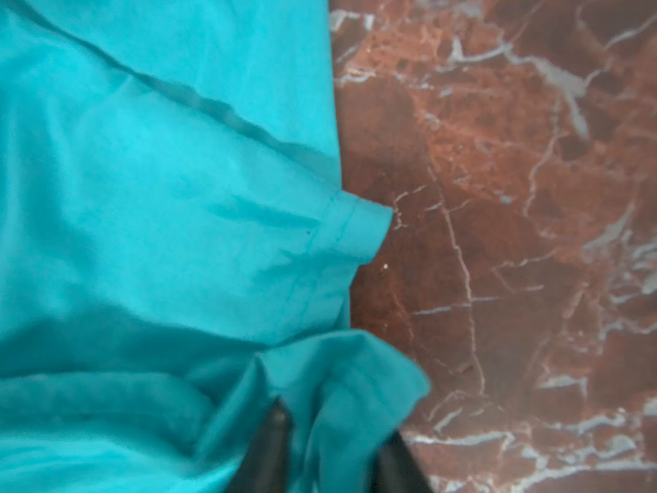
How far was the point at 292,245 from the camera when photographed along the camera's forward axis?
91 mm

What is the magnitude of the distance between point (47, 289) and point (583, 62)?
0.629 ft

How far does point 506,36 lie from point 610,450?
0.139 m

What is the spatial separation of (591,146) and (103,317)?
173 mm

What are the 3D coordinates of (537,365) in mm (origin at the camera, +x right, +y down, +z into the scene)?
(74, 39, 98)

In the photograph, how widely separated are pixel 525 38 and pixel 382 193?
0.210 feet

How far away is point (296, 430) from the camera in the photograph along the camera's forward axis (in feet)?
0.274

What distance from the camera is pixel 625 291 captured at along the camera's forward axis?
0.310 feet

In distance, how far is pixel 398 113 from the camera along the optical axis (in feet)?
0.306

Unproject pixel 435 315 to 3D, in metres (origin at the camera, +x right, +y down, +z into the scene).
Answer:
(0.038, 0.023, 0.098)

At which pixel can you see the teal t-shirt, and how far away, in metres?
[132, 192], 0.093 metres

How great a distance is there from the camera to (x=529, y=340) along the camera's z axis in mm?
98

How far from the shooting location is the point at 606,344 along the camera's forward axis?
0.316 feet

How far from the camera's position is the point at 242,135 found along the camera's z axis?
90mm

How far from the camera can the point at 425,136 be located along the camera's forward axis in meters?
0.093
